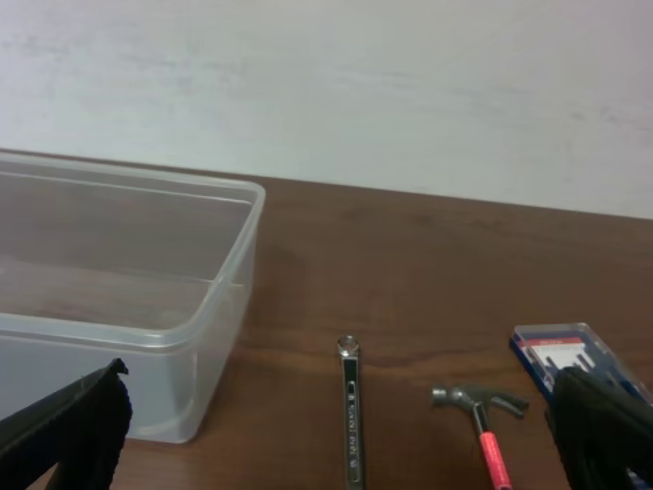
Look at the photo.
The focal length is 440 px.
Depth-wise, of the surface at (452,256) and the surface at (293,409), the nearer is the surface at (293,409).
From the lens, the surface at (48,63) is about five hundred forty-one millimetres away.
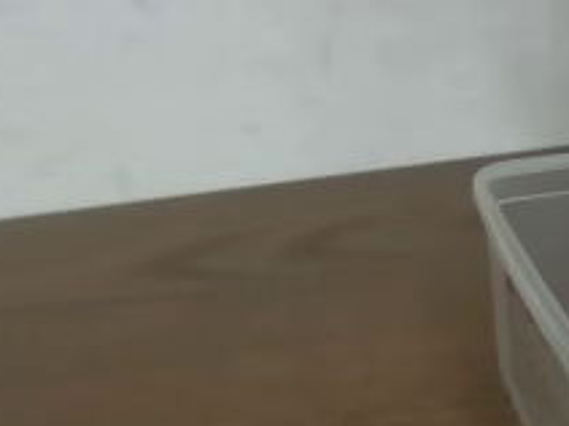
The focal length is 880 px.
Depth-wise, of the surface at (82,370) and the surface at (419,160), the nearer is the surface at (82,370).
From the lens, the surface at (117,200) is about six hundred two millimetres away.
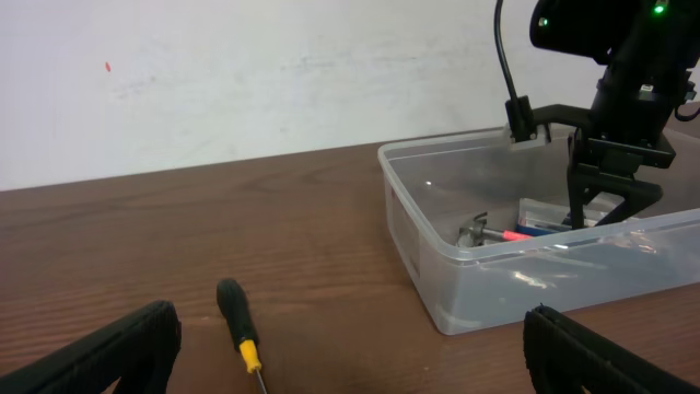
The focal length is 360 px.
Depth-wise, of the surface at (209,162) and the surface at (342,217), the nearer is the surface at (342,217).
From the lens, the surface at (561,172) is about four hundred twenty-seven millimetres away.
